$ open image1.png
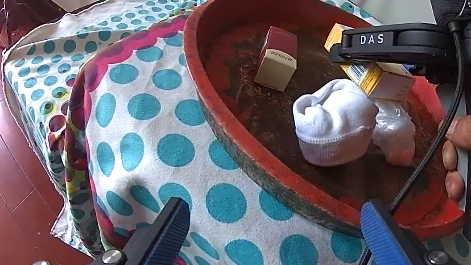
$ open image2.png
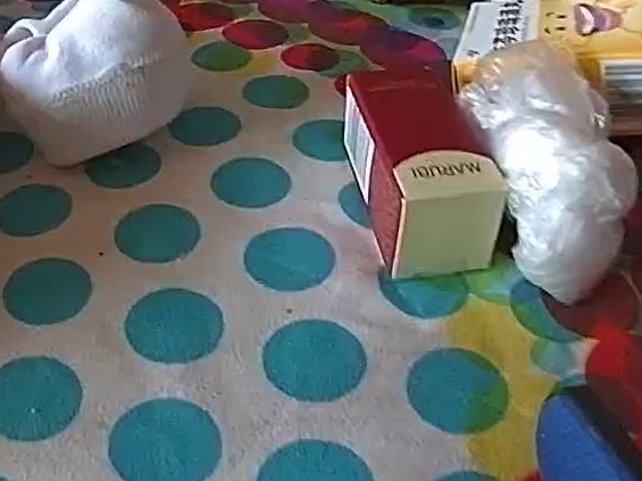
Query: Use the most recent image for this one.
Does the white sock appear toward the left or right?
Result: Left.
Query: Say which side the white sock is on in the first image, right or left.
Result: Right.
